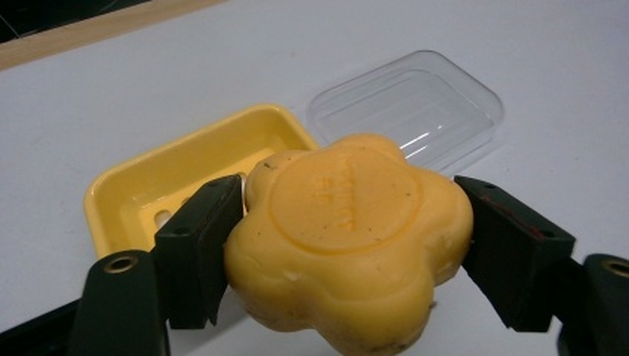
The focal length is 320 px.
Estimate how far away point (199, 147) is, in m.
0.201
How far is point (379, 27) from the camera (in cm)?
32.2
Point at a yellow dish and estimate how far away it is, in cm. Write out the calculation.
Location: (137, 195)
Edge pixels: (92, 232), (288, 112)
Apparent size = √((288 - 92)² + (232 - 112)²) = 230 px
Real size ≈ 12.7 cm
Depth = focal length × real size / apparent size = 320 × 12.7 / 230 = 17.7 cm
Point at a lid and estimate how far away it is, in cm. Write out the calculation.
Location: (416, 101)
Edge pixels: (336, 87), (496, 126)
Apparent size = √((496 - 336)² + (126 - 87)²) = 165 px
Real size ≈ 13.0 cm
Depth = focal length × real size / apparent size = 320 × 13.0 / 165 = 25.2 cm
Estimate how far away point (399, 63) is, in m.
0.291
